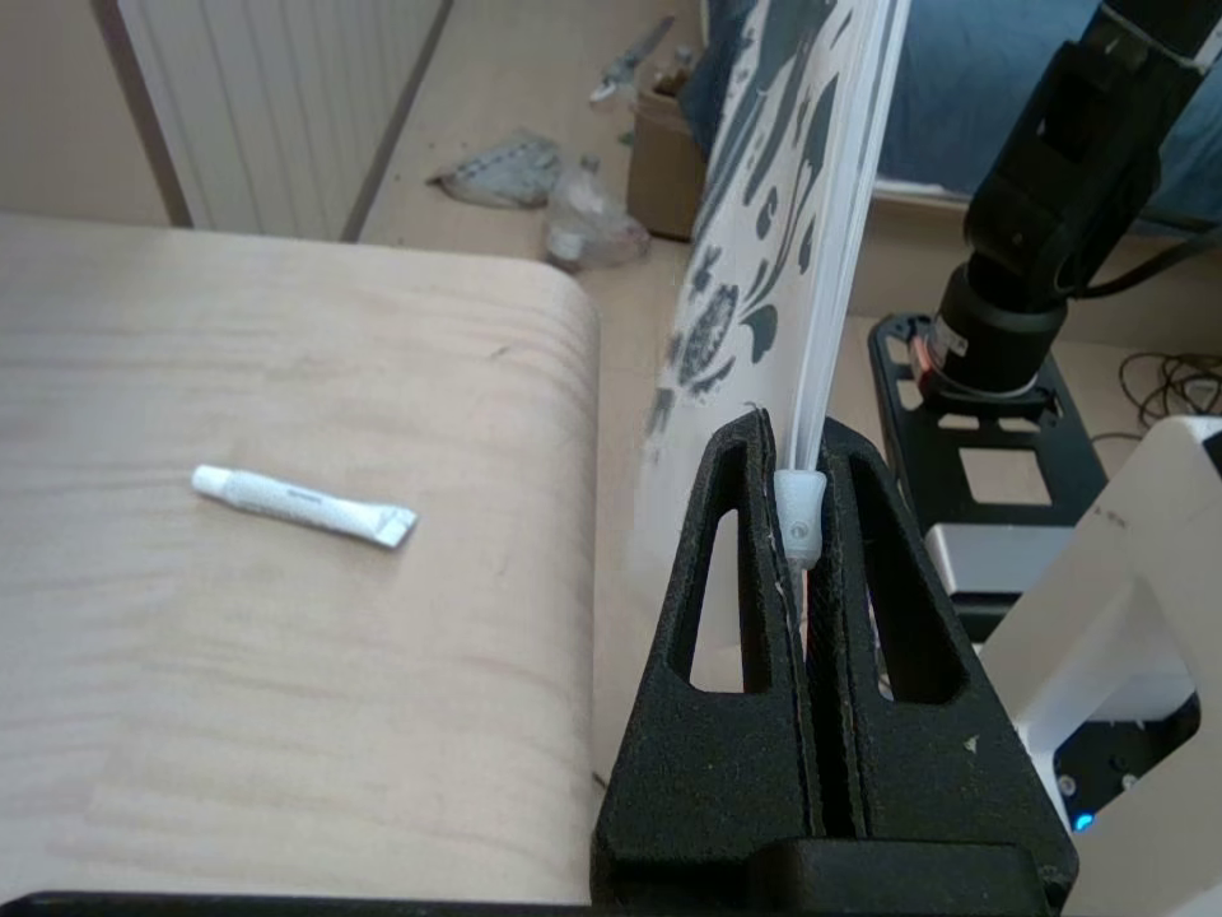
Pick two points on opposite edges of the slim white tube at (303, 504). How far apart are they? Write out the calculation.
Real size ~ 7.7 cm
Edges: (192, 477), (411, 532)
Apparent size = sqrt((411 - 192)**2 + (532 - 477)**2) = 226 px
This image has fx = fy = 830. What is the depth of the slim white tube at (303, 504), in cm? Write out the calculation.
Depth = focal length * real size / apparent size = 830 * 7.7 / 226 = 28.3 cm
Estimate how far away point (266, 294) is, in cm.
35.6
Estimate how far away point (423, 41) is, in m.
2.020
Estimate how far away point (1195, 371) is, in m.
1.719
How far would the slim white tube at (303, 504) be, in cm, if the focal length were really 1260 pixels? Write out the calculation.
Depth = focal length * real size / apparent size = 1260 * 7.7 / 226 = 42.9 cm
